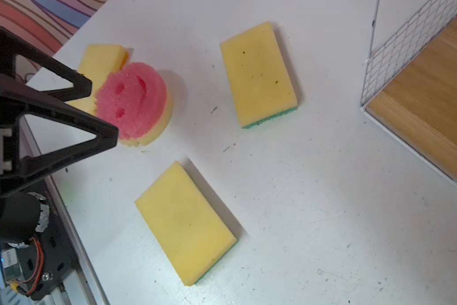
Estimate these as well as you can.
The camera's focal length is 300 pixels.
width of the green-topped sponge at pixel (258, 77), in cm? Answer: 7.0cm
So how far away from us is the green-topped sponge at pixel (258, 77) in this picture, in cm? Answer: 35.6cm
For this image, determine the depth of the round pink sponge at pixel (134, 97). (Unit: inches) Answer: 15.2in
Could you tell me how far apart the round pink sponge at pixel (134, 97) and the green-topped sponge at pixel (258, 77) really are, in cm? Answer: 16.3cm
